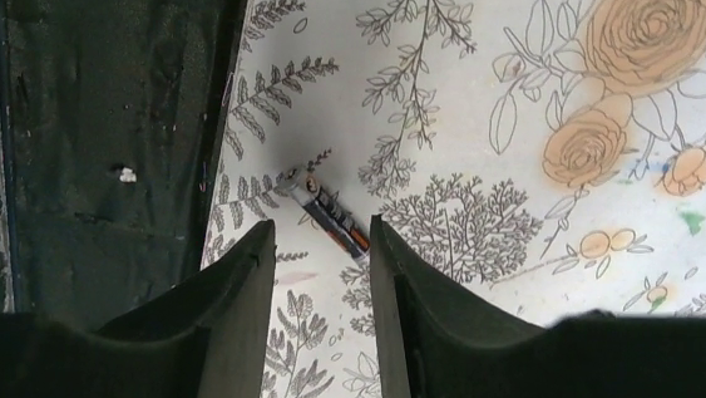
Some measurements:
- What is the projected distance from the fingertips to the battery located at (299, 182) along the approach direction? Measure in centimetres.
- That'd be 2 centimetres.
